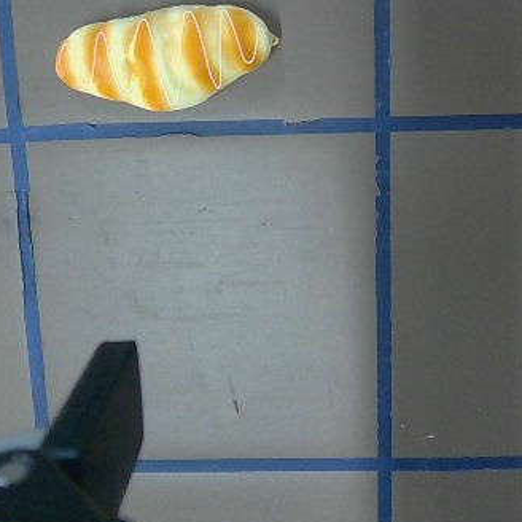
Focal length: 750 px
Q: What's the minimum gripper opening that fits around the bread roll seen at (164, 58) in meters? Tell me briefly.
A: Something like 0.062 m.
Q: Tell me the actual length of the bread roll seen at (164, 58). [meters] Tell me briefly.
A: My estimate is 0.134 m.
Q: Where along the depth axis is the bread roll seen at (164, 58), counting from the camera in meters? Tell me briefly.
A: I'd say 0.440 m.
